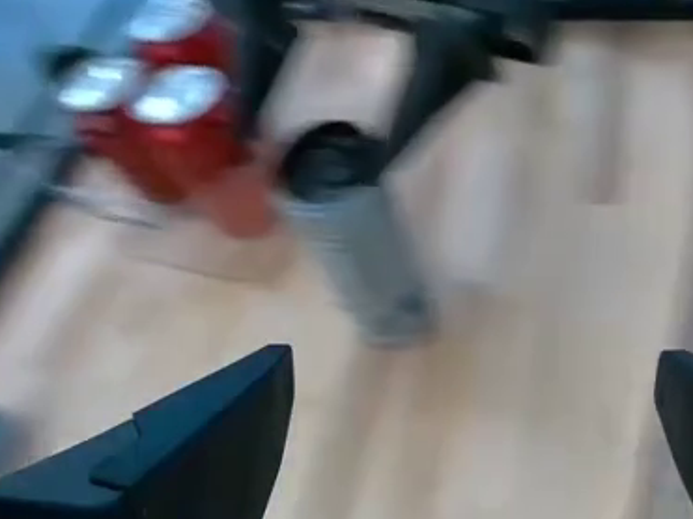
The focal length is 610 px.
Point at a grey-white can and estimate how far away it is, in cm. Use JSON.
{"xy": [335, 202], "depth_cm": 28.2}
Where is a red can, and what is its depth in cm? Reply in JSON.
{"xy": [103, 81], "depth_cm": 41.3}
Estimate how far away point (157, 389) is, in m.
0.422
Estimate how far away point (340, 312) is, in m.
0.431
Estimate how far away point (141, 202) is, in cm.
52.3
